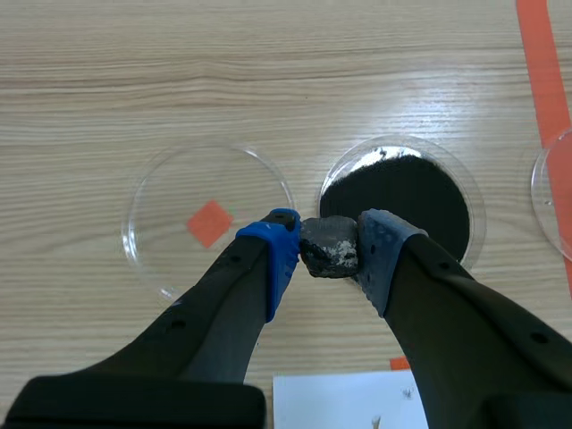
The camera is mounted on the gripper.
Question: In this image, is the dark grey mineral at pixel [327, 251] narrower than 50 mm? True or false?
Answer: True

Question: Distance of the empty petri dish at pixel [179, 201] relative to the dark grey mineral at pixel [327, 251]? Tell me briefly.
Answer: About 92 mm, straight-line.

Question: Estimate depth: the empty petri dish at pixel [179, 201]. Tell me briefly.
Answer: About 193 mm from the camera.

